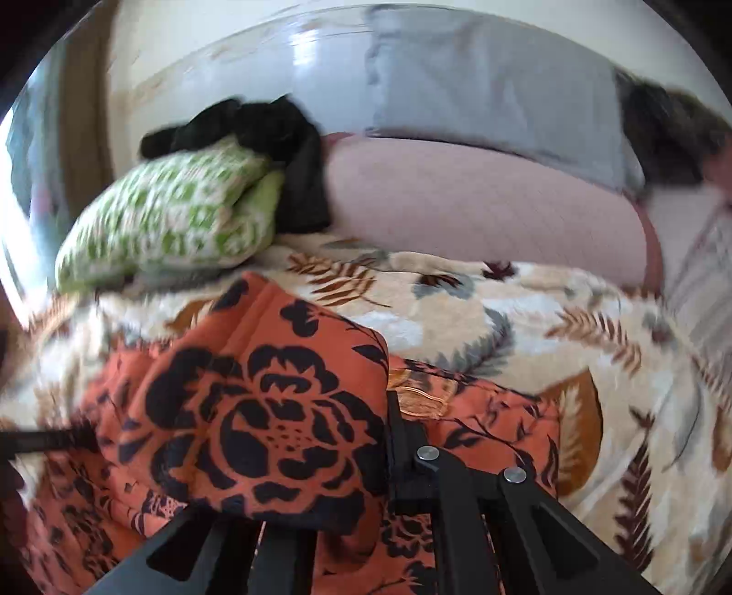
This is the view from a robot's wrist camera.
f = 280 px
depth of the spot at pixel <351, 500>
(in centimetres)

6.6 centimetres

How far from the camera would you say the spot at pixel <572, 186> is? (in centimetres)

38.3 centimetres

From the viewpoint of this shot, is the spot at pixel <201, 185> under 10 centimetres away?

No

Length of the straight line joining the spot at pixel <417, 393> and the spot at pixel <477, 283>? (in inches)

8.8 inches

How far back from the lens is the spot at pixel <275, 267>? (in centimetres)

40.2 centimetres

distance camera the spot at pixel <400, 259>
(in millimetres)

415 millimetres

